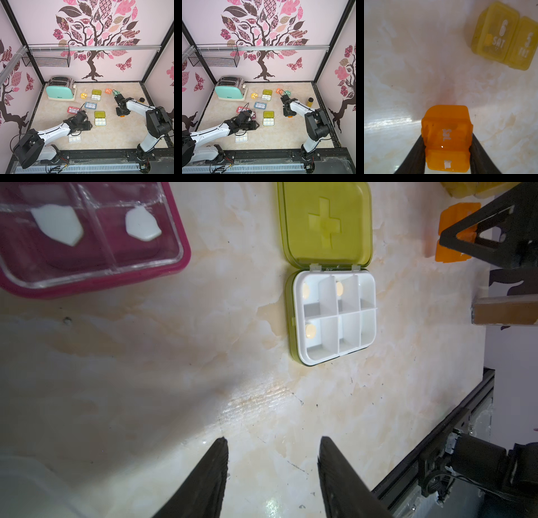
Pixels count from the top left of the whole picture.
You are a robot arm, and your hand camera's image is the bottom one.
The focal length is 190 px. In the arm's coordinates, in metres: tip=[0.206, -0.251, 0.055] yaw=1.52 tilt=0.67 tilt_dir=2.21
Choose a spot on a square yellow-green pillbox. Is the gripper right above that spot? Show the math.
Square yellow-green pillbox: pixel (331, 318)
Going straight down, the gripper lands at: (238, 419)
Error right in the image: about 0.073 m
Error up in the image: about 0.066 m
Image right, in the arm's axes = (cos(yaw), sin(yaw)) = (cos(1.52), sin(1.52)) = (0.051, 0.999)
Image up, in the arm's axes = (-sin(yaw), cos(yaw)) = (-0.999, 0.051)
Move = error right * image right + error up * image up = 0.073 * (0.051, 0.999) + 0.066 * (-0.999, 0.051) = (-0.062, 0.076) m
New position = tip + move = (0.206, -0.251) + (-0.062, 0.076) = (0.144, -0.175) m
Length of the move = sqrt((-0.062)^2 + 0.076^2) = 0.098 m
Lined up (within 0.02 m)? 0.098 >= 0.02, so no
